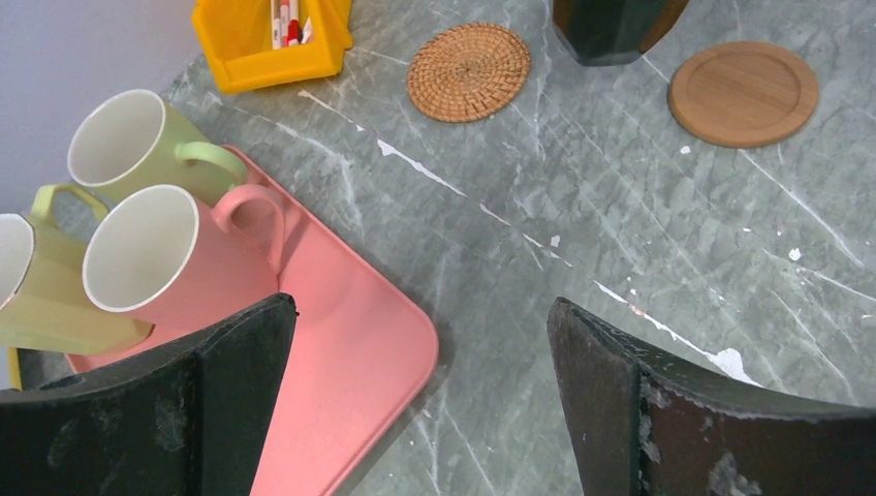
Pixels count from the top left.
To approach the green cup at 117,145, should a gripper at the image's centre head right or left in the picture?
=> left
If this photo were cut into a left photo and a right photo, which one, left or right, would the orange coaster at 743,88 mostly be missing from?
=> left
If this image were displayed mirrored, would the yellow bin at 250,66 show up on the right or left half?
=> right
To shove the yellow bin at 250,66 toward the middle of the image, which side of it do you press on, left or right?
=> left
With columns numbered from the right edge, is the column shift that would bring the orange coaster at 743,88 to the centre negative or positive?
=> positive
With pixel rows counted downward from the top edge, which has the larger row number, the green cup at 117,145 or the pink cup at 184,271?
=> the pink cup
